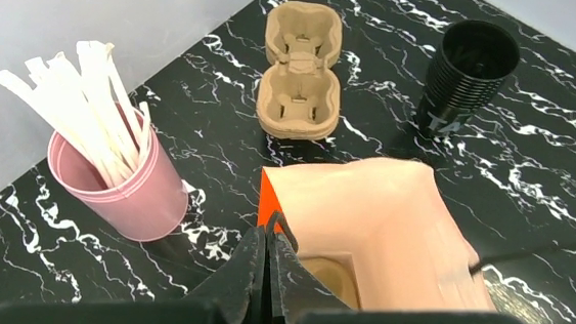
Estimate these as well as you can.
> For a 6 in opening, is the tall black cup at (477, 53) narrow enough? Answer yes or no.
Yes.
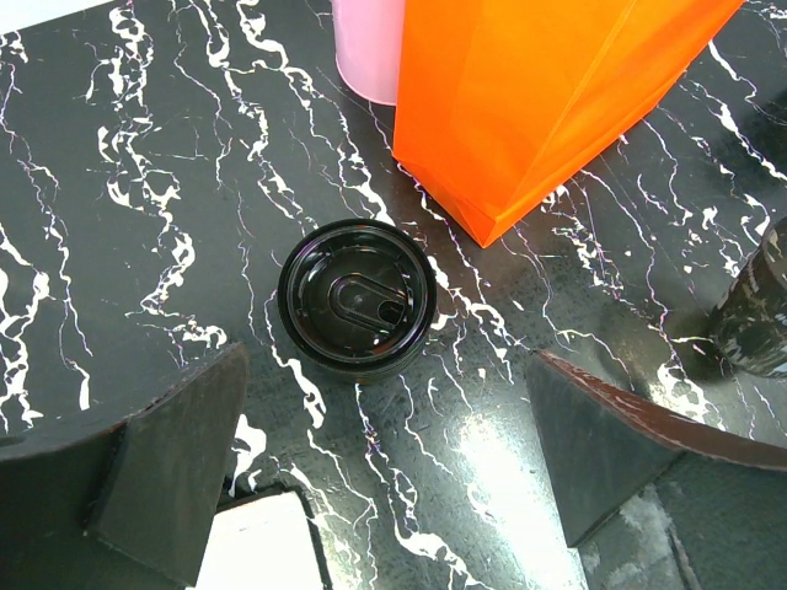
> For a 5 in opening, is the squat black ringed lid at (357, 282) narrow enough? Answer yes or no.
Yes.
